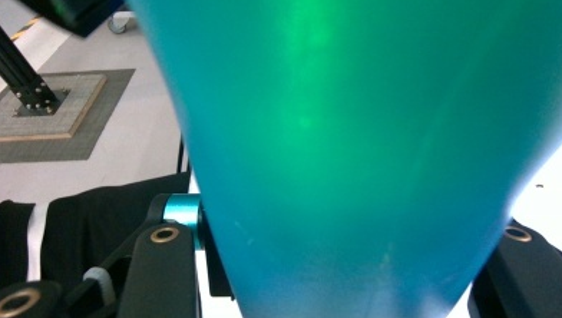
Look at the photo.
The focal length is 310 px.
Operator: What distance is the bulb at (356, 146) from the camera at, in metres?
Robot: 0.042m.
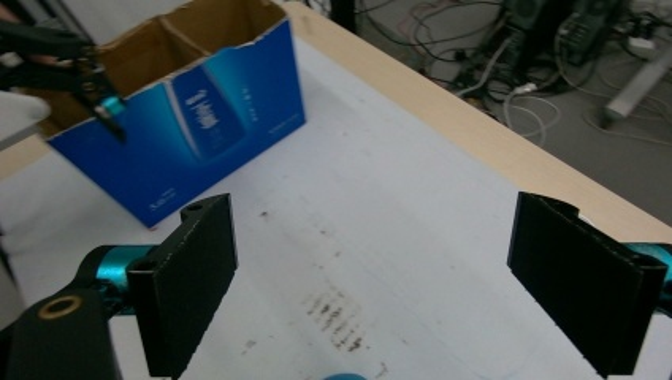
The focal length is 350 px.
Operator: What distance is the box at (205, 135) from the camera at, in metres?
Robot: 0.380m.
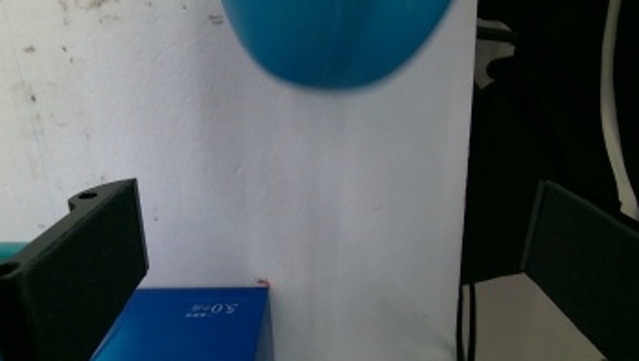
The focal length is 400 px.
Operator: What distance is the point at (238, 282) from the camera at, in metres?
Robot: 0.300m.
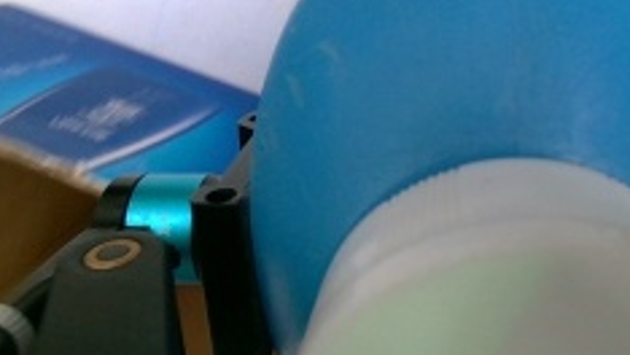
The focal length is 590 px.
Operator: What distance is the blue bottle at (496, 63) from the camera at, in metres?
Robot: 0.079m.
